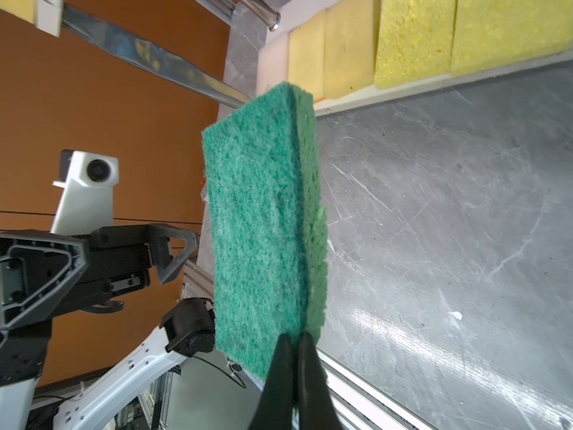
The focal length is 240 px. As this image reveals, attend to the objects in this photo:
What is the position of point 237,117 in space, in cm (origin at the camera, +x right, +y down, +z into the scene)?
(-2.3, -4.3, 11.2)

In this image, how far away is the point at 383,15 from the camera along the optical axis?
26.4 cm

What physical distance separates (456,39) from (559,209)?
0.572 ft

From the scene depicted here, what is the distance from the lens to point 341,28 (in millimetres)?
299

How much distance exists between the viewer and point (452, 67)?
0.697 feet

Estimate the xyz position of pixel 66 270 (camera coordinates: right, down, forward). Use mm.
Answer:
(-152, 36, 175)

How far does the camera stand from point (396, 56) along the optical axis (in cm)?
25.0

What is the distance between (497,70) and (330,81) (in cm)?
17.1

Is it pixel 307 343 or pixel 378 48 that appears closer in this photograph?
pixel 307 343

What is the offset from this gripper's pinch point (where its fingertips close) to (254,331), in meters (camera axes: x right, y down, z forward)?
(-0.017, 0.000, 0.014)

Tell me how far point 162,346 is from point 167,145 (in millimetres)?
486

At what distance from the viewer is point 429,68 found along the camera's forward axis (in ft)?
0.747

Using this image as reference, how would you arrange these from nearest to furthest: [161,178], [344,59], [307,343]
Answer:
[307,343], [344,59], [161,178]

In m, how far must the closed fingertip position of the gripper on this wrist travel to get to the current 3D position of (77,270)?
0.164

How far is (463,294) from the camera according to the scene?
26.0cm

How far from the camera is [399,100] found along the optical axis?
1.062ft

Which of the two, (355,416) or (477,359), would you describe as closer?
(477,359)

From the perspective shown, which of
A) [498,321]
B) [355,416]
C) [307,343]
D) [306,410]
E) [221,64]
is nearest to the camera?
[306,410]

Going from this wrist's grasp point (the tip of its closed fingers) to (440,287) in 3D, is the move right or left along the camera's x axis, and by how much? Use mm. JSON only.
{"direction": "right", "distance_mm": 178}

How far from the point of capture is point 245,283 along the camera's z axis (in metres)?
0.113

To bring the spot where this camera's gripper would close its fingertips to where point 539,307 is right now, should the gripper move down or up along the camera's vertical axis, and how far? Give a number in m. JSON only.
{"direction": "down", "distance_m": 0.034}

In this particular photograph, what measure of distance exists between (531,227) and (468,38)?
0.177 m

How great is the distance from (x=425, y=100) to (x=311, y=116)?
28.3cm

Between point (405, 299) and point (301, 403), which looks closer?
point (301, 403)

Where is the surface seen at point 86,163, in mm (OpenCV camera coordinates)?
(-193, -47, 240)

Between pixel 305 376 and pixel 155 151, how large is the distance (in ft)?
2.392

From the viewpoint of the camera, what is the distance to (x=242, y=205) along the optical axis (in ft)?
0.371
